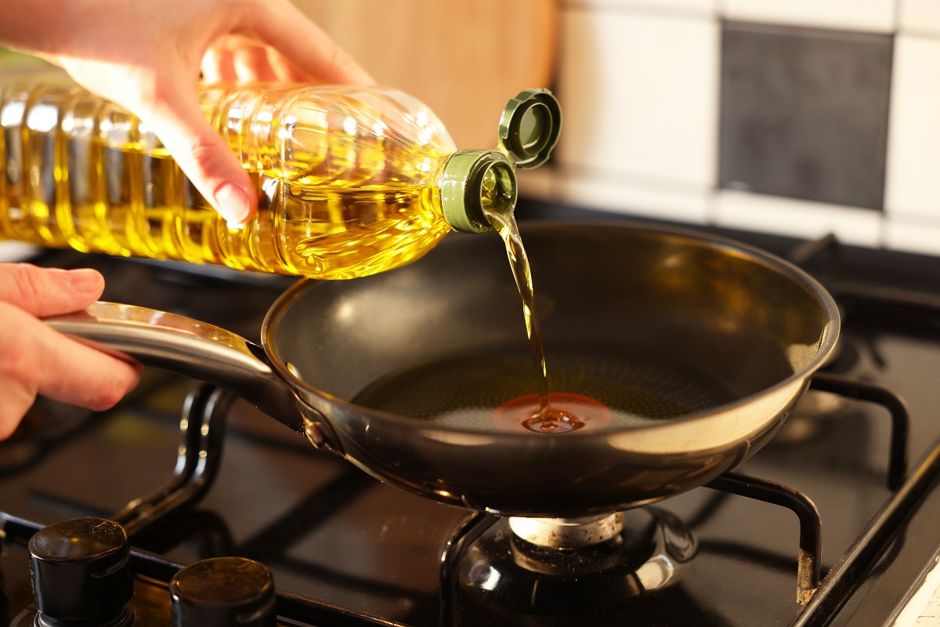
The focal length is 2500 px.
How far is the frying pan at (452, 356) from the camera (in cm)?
102.6
